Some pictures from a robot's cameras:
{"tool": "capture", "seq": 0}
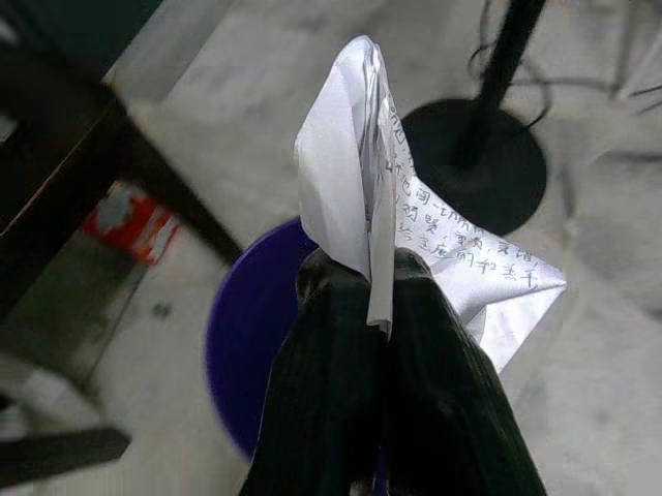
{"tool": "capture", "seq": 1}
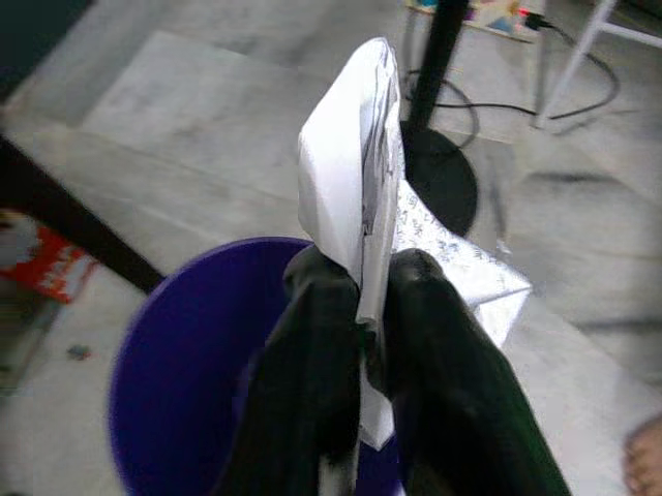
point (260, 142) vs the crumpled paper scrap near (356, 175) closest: The crumpled paper scrap near (356, 175).
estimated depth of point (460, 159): 30.3 inches.
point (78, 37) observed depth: 34.9 inches.
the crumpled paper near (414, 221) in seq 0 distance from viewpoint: 4.6 inches.
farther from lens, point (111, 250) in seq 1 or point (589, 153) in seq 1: Point (589, 153) in seq 1.
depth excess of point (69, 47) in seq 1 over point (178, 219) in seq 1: 5.2 inches.
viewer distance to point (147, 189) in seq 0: 17.6 inches.
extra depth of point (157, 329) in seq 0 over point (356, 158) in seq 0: 26.1 inches.
